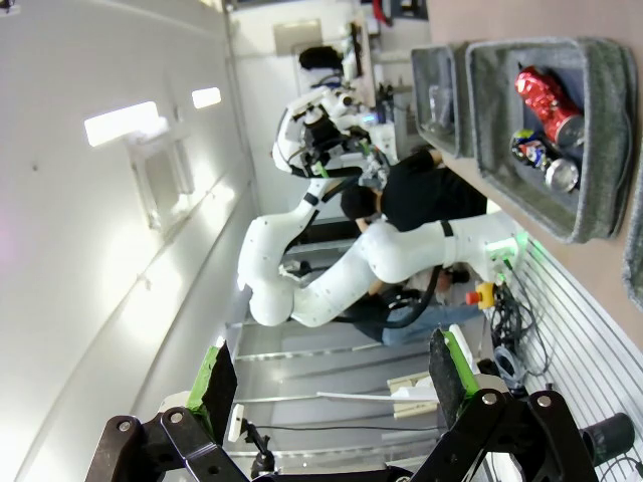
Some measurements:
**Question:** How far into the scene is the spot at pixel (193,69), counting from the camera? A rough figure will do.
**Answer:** 363 cm

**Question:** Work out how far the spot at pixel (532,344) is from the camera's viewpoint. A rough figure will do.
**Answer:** 79 cm

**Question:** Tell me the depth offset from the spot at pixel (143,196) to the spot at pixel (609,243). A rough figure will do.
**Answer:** -222 cm

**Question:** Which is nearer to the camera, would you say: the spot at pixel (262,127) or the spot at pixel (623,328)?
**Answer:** The spot at pixel (623,328)

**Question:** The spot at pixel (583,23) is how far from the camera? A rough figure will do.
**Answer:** 29 cm

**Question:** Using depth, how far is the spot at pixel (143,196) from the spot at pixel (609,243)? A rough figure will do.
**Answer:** 281 cm

